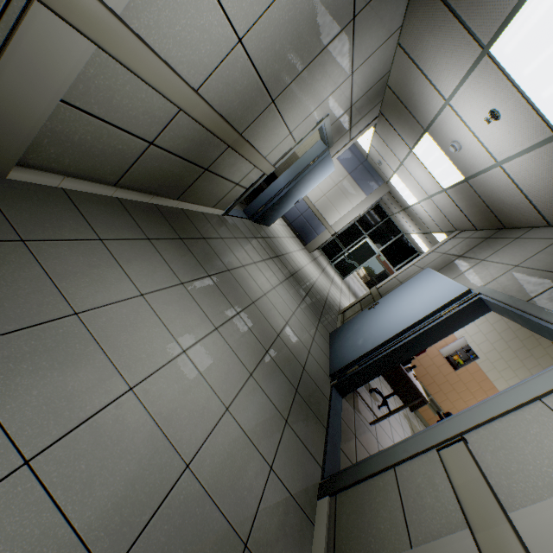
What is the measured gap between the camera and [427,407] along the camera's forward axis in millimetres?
6754

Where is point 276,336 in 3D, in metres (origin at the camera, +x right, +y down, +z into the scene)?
(-0.01, 0.71, 3.29)

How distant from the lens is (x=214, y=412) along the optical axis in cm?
182

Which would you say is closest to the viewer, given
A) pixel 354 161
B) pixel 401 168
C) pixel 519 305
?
pixel 519 305

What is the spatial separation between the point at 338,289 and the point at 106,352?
8911mm

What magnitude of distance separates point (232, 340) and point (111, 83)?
2019mm

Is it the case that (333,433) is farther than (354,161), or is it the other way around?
(354,161)

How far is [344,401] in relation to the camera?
3.71 meters

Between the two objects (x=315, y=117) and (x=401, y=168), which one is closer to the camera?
(x=315, y=117)

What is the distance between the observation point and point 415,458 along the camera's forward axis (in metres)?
1.84

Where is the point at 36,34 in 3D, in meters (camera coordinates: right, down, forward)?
(-1.05, -1.06, 1.21)

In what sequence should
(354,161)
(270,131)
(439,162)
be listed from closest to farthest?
1. (270,131)
2. (439,162)
3. (354,161)

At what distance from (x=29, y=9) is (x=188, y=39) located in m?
0.83

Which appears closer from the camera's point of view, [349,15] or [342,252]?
[349,15]

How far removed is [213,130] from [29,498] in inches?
104

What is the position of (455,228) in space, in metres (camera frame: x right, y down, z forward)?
(4.02, -1.08, 6.20)

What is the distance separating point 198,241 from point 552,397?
319cm

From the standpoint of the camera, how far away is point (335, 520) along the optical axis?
184 cm

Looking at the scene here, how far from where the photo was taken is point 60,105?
1551 millimetres

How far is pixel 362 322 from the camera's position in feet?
14.7

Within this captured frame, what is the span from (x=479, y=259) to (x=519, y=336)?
350 centimetres

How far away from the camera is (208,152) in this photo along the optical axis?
2.86 metres

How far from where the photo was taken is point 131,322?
174cm
